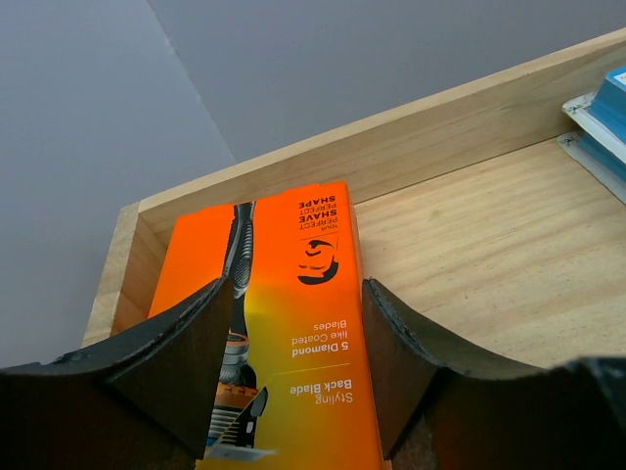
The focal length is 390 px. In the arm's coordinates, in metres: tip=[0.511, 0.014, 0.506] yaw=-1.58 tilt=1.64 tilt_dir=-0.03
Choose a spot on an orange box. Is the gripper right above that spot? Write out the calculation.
Orange box: at (294, 400)
Spot straight below the gripper: (307, 302)
Offset right in the image ≈ -0.005 m
Offset up in the image ≈ -0.039 m
Image right, in the arm's axes = (cos(yaw), sin(yaw)) = (cos(-1.58), sin(-1.58)) = (-0.009, -1.000)
Image up, in the arm's axes = (-sin(yaw), cos(yaw)) = (1.000, -0.009)
Move = offset right × image right + offset up × image up = -0.005 × (-0.009, -1.000) + (-0.039) × (1.000, -0.009) = (-0.039, 0.005) m
New position = tip + move = (0.511, 0.014) + (-0.039, 0.005) = (0.472, 0.019) m
Distance to move = √((-0.039)² + 0.005²) = 0.039 m
Lined up (within 0.02 m)? 0.039 ≥ 0.02, so no
